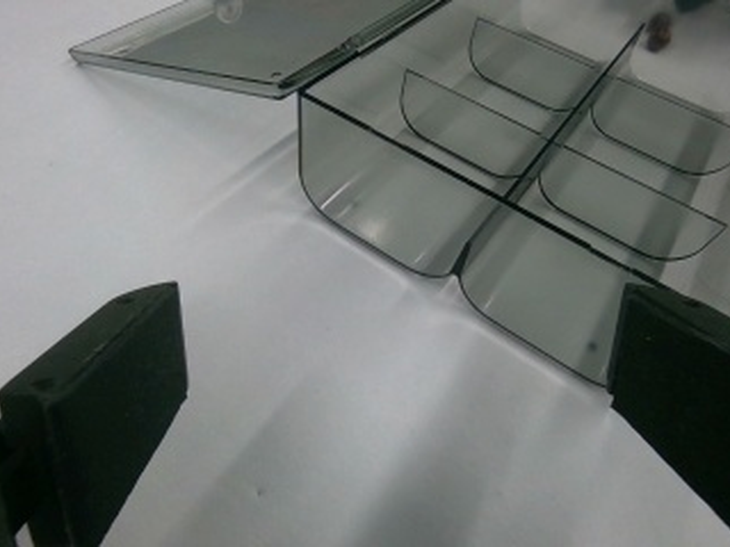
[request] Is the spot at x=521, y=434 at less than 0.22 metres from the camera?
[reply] yes
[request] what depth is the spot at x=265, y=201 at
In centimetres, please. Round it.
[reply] 17
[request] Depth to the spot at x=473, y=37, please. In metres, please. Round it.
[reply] 0.22
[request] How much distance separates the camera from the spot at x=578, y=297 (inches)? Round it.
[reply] 5
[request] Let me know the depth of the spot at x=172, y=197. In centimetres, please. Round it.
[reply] 17
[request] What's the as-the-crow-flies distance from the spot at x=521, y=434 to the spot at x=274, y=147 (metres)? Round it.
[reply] 0.13
